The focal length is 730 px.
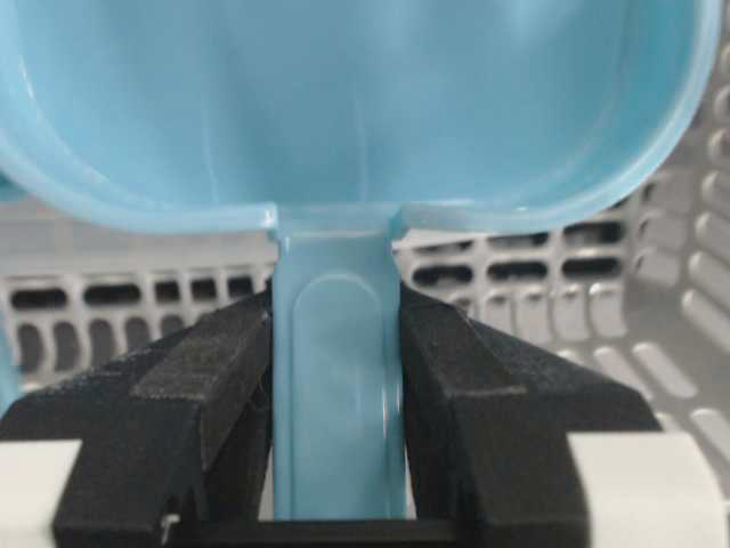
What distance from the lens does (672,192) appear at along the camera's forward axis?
256mm

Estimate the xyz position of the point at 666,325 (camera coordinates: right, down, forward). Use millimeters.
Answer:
(116, 21, 268)

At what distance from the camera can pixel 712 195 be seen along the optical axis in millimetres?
245

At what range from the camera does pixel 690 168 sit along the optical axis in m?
0.25

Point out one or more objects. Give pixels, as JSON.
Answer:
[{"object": "tray", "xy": [342, 102]}]

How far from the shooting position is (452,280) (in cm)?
26.7

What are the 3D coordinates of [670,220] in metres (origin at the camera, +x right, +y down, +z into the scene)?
(0.114, -0.017, 0.260)

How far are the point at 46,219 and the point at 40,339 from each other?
0.07 metres

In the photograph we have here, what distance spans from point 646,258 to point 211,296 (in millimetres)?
158

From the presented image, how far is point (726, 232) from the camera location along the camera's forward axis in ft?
0.80

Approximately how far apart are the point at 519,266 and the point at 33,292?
0.17 metres

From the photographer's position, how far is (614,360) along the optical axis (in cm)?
26.8

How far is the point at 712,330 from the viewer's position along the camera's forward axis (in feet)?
0.83

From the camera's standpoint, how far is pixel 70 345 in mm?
253
